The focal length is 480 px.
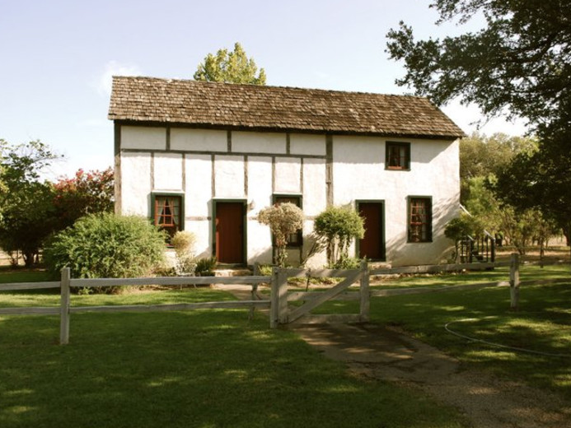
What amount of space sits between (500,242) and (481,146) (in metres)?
11.1

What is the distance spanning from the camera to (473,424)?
13.6ft

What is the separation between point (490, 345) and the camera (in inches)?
268

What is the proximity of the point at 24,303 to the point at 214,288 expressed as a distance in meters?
4.91

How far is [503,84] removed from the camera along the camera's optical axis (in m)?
8.00

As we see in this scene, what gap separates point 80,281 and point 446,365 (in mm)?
5229

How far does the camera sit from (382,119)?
61.0ft

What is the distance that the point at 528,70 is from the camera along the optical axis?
7846 mm

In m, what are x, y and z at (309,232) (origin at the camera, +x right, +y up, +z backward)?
(0.86, -0.67, -17.43)

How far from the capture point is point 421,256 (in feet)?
61.3

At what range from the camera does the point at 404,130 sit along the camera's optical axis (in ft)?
60.1

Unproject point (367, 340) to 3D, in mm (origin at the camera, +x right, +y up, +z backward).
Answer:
(1229, -1885, -7219)

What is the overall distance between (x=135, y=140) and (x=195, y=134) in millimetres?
1957

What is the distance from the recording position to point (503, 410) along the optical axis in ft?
14.7

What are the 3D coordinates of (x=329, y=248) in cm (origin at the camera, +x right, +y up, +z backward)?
(159, -125, -1733)

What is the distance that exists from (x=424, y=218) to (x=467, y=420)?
15.4m

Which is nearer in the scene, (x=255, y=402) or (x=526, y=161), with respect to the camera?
(x=255, y=402)

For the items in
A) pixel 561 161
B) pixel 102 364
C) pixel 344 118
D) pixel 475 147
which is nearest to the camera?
pixel 102 364

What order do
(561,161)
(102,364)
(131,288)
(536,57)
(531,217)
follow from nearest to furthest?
(102,364) → (536,57) → (561,161) → (131,288) → (531,217)

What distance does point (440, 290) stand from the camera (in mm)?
8950

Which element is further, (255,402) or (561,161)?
(561,161)

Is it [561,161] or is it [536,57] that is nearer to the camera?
[536,57]

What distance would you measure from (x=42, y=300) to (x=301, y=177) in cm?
928
